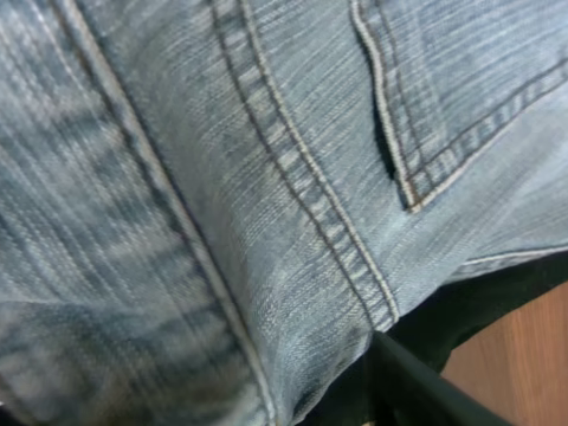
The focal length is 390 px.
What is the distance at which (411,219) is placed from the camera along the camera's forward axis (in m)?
0.125

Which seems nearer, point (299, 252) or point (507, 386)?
point (299, 252)

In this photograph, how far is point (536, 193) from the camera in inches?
5.85

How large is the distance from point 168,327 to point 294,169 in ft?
0.178

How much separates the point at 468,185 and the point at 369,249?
0.041 metres

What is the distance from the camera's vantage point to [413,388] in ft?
0.228

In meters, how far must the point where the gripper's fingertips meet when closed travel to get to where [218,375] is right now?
0.019

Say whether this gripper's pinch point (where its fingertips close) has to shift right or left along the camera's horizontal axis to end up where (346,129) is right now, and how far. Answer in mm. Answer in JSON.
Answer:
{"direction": "right", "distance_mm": 27}

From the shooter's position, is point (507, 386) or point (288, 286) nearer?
point (288, 286)

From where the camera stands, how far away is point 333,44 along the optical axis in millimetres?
102

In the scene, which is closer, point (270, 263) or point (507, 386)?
point (270, 263)

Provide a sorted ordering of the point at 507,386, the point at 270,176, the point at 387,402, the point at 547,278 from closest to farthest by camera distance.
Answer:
1. the point at 387,402
2. the point at 270,176
3. the point at 547,278
4. the point at 507,386

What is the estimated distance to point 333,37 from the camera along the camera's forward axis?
10.1 centimetres

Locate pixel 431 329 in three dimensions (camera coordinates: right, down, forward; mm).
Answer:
(59, 47, 160)

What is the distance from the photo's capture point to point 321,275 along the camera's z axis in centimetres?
11.5

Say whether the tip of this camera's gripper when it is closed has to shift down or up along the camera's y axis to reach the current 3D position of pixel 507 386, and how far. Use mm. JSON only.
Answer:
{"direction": "down", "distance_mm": 78}

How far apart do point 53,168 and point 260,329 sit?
6.8cm

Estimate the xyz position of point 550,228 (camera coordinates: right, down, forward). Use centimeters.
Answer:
(10.3, 0.6, 15.8)

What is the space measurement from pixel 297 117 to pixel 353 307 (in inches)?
2.38

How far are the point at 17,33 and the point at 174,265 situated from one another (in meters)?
0.061

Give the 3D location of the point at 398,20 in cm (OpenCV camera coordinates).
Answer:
(3.1, -5.2, 10.7)

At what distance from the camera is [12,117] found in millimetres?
75

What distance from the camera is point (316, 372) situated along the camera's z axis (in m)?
0.121

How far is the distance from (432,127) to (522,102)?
0.037 meters

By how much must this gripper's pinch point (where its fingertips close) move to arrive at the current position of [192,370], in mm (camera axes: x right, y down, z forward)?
(-16, 10, 10)

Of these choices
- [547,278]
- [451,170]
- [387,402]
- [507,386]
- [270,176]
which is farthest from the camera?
[507,386]

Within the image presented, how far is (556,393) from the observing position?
29.6 centimetres
